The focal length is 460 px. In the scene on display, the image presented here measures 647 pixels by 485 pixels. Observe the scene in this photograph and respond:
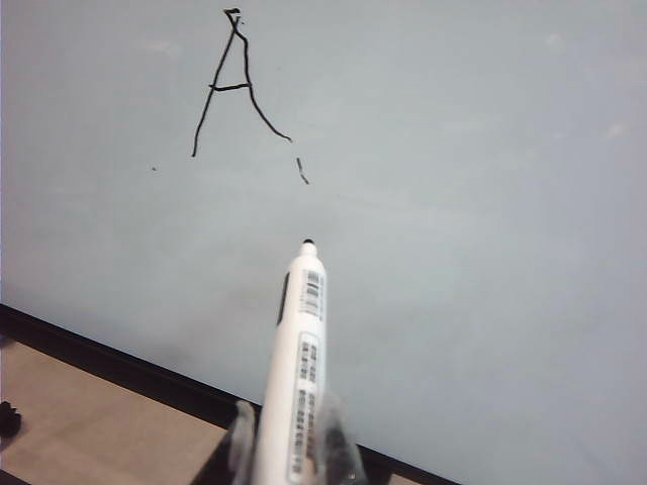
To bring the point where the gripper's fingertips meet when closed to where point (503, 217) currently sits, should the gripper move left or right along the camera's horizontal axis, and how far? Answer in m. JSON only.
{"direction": "right", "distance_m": 0.120}

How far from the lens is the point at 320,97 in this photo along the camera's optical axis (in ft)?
1.026

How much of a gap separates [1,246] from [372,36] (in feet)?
1.508

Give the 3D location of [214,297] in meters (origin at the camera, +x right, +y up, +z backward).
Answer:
(-0.102, -0.051, -0.412)

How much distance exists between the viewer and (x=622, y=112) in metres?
0.251

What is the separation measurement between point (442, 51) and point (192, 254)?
259 mm

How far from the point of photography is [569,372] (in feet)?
1.031

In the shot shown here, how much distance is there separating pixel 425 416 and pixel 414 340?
2.77 inches

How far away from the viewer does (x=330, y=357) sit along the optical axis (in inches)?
15.19

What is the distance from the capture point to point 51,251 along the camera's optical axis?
1.554 ft

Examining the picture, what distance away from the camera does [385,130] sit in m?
0.303

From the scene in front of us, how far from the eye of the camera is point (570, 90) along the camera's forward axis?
0.840ft

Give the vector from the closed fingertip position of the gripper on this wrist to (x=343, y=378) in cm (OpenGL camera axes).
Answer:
(2.1, -7.9, -29.3)

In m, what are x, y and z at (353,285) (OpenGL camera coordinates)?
(0.018, -0.034, -0.353)

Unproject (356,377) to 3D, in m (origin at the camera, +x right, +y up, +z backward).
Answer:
(0.022, -0.113, -0.383)

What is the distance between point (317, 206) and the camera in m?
0.341

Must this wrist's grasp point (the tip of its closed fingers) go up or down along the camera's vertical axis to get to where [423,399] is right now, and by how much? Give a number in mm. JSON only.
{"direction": "down", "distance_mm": 89}

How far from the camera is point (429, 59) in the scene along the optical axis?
0.912 feet

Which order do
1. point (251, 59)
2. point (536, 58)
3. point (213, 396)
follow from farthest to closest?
point (213, 396)
point (251, 59)
point (536, 58)

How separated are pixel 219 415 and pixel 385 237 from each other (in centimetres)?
25.9

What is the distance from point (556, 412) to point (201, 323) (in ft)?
0.989

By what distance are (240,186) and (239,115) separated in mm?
54

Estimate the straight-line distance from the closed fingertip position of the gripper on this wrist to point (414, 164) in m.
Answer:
0.234

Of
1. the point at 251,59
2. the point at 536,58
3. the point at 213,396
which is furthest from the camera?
the point at 213,396

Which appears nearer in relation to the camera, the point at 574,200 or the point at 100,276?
the point at 574,200

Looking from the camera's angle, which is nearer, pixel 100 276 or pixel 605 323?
pixel 605 323

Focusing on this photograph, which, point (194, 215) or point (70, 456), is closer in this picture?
point (194, 215)
